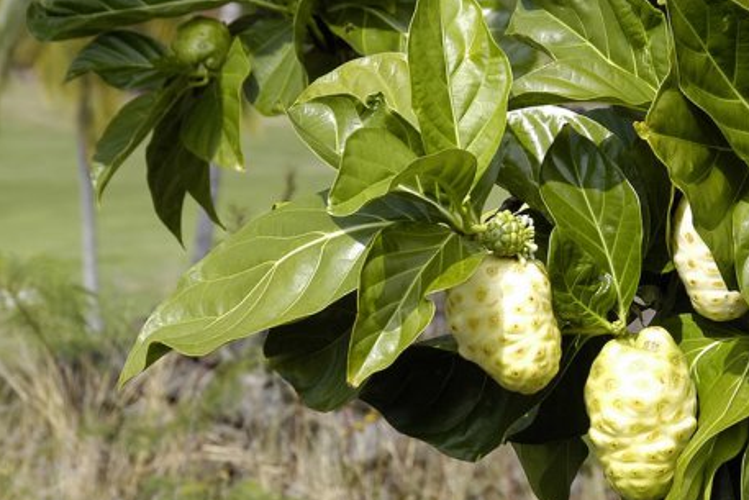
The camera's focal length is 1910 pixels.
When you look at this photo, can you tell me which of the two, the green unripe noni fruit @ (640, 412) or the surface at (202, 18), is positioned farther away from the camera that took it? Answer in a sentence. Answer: Of the green unripe noni fruit @ (640, 412) and the surface at (202, 18), the one farther from the camera is the surface at (202, 18).
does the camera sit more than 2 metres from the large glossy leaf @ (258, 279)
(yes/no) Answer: No.
